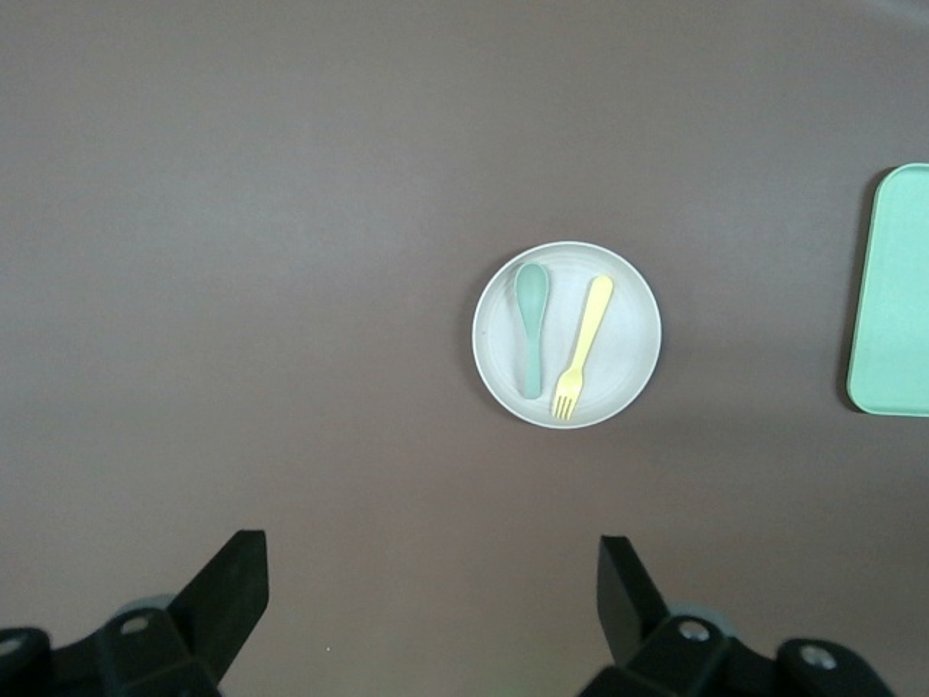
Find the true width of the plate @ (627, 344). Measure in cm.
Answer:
20 centimetres
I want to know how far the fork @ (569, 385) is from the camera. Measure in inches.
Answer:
24 inches
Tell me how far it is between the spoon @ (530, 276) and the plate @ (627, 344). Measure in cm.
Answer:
13 centimetres
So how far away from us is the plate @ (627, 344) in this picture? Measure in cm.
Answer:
61 centimetres
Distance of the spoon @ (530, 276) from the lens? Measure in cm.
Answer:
59 centimetres
